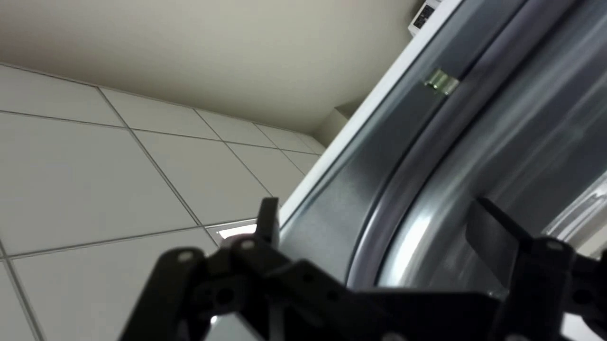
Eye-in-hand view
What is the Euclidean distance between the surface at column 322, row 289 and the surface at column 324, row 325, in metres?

Roughly 0.011 metres.

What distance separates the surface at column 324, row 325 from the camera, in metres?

0.078 metres or so.

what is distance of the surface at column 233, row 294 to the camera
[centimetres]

The surface at column 233, row 294 sits about 11.6 centimetres away.

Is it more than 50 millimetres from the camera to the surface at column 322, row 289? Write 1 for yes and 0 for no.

1

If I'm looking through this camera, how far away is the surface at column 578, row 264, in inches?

The depth is 4.5 inches.

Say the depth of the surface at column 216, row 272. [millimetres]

The surface at column 216, row 272 sits about 111 millimetres away.

